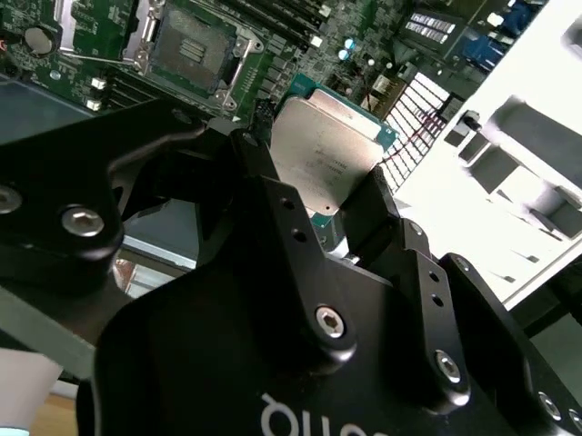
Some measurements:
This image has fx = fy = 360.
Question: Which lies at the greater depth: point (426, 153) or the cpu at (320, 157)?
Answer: point (426, 153)

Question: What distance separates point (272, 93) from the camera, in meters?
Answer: 0.316 m

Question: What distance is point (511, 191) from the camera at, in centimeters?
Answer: 39.0 cm

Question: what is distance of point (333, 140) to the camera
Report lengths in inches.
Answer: 5.5 in

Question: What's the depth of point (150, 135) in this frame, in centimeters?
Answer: 9.3 cm

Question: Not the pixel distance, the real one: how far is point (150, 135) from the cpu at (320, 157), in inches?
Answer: 2.8 in

